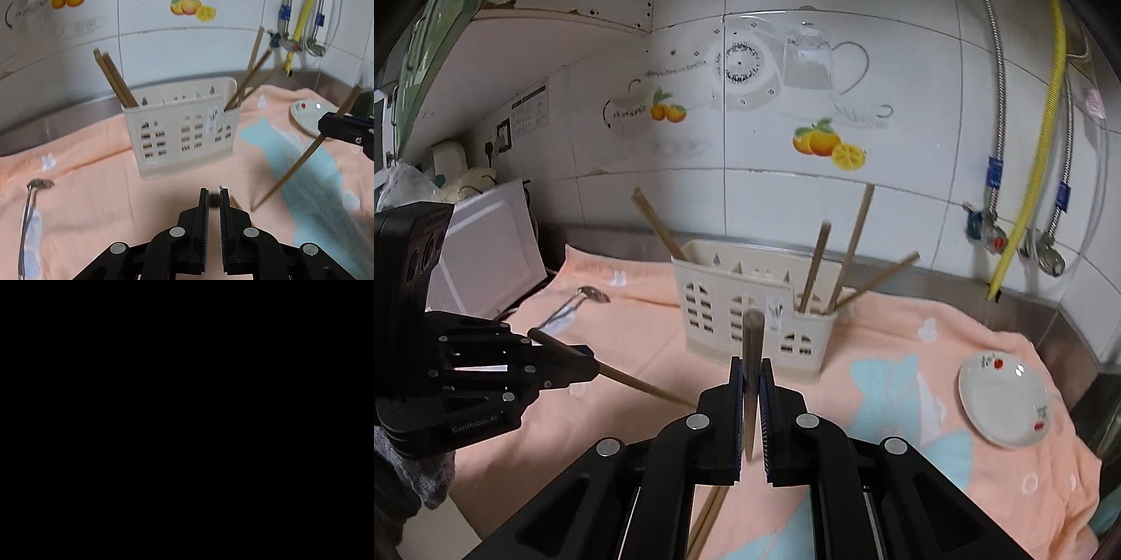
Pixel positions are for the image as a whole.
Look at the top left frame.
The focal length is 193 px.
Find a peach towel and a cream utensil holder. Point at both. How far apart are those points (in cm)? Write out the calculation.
Peach towel: pixel (104, 194), depth ≈ 28.8 cm
Cream utensil holder: pixel (181, 128), depth ≈ 28.9 cm
Offset across the image ≈ 18.1 cm
Depth offset = 28.9 - 28.8 = 0.1 cm
Total distance = sqrt(offset across the image^2 + depth offset^2) = sqrt(18.1^2 + 0.1^2) = 18.1 cm
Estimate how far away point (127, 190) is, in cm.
30.3
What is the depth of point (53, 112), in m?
0.272
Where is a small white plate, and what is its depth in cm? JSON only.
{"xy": [310, 115], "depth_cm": 53.2}
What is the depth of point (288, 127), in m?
0.494
